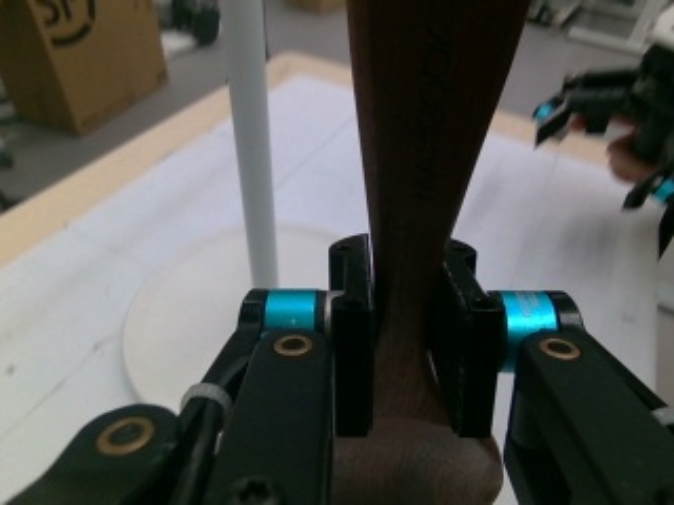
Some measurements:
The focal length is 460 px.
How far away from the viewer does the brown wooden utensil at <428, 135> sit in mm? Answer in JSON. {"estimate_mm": 69}
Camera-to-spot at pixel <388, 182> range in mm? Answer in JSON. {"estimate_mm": 76}
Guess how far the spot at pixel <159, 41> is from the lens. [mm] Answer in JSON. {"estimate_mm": 1869}
